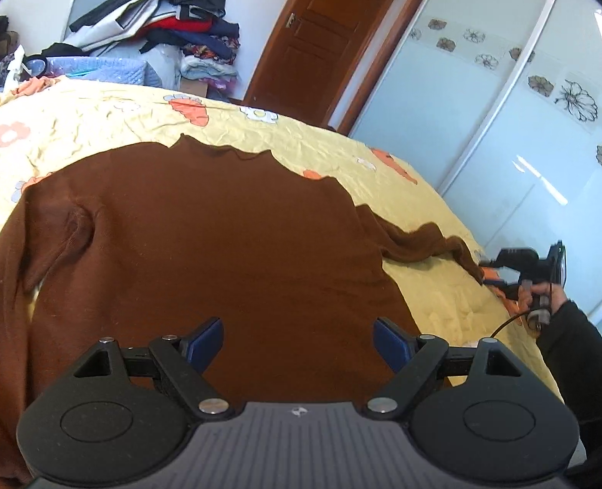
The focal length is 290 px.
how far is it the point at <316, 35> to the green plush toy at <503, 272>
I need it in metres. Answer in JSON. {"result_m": null}
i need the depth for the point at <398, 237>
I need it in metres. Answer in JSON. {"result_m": 0.456}
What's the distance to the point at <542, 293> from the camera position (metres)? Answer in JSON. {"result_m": 0.376}
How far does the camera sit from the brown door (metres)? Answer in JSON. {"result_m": 2.090}
